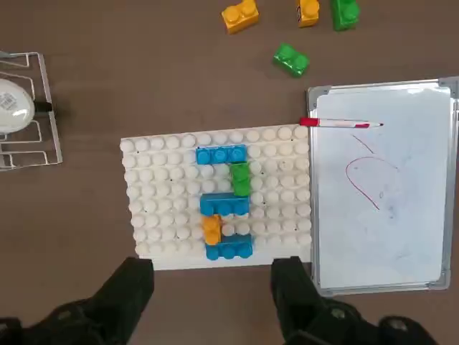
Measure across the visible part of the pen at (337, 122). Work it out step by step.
Physical span ≈ 16.7 cm
Edges: (299, 121), (383, 124)
Span in pixels = √((383 - 299)² + (124 - 121)²) = 84 px
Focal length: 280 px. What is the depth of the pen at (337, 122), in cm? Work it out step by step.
Depth = focal length × physical span / span in pixels = 280 × 16.7 / 84 = 55.7 cm
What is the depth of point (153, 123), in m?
0.581
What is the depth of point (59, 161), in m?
0.595
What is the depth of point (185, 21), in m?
0.546
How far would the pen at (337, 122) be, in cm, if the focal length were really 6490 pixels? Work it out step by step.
Depth = focal length × physical span / span in pixels = 6490 × 16.7 / 84 = 1290.3 cm
